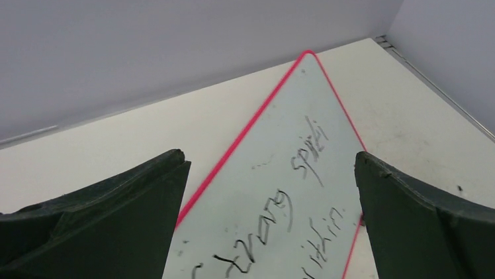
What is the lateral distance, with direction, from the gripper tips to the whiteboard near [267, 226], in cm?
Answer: 0.9 to the left
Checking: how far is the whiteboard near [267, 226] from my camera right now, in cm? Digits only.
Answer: 34.5
